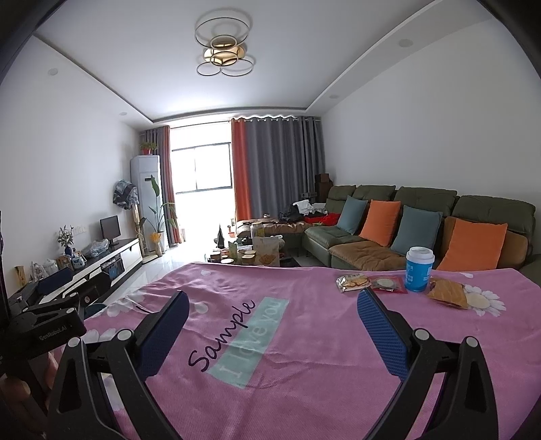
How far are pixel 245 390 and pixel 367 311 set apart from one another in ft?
0.532

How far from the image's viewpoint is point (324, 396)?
15.5 cm

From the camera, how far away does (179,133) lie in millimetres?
3317

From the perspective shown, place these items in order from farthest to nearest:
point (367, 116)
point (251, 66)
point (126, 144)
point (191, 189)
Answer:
1. point (191, 189)
2. point (126, 144)
3. point (367, 116)
4. point (251, 66)

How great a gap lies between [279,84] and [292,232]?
201.7 centimetres

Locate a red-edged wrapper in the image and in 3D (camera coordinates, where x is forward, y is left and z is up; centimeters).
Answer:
(387, 283), at (36.1, -22.8, -9.6)

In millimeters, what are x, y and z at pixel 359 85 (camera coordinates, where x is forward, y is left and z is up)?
(2035, -1149, 1969)

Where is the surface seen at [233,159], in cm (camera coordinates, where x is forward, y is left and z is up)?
(342.7, 68.9, 131.4)

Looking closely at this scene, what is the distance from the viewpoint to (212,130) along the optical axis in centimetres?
341.5

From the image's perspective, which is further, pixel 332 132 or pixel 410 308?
pixel 332 132

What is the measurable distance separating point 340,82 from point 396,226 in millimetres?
1967

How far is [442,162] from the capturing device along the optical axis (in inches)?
47.52

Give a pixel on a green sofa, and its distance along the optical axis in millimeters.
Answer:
(422,203), 1322 millimeters

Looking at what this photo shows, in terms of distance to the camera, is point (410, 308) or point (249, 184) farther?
point (249, 184)

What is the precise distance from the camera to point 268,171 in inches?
140.20

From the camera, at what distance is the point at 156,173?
9.639 feet

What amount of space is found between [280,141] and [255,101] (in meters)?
0.908

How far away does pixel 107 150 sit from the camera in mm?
2054

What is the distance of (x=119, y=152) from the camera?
239.5 centimetres

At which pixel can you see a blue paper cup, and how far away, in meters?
(418,269), 0.318 meters

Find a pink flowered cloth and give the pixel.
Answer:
(304, 355)

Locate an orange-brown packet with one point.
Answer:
(448, 293)
